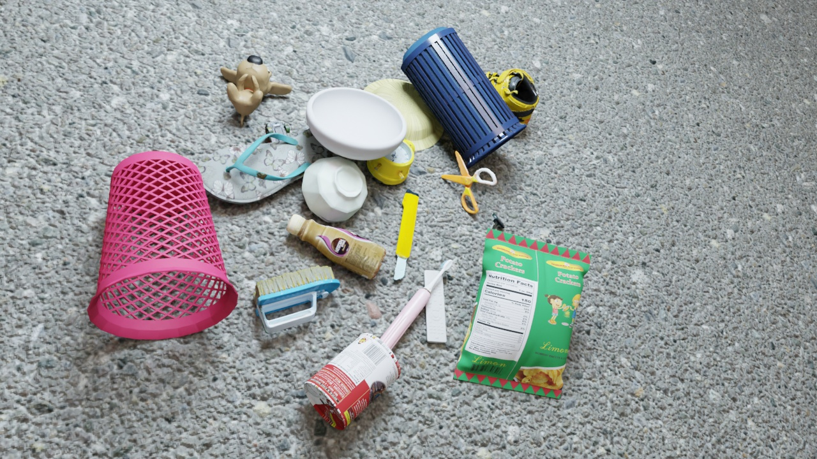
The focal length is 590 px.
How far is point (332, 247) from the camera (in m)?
0.94
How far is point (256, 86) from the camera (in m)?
1.00
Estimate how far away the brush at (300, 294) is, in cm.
90.9
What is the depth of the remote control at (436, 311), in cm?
100.1
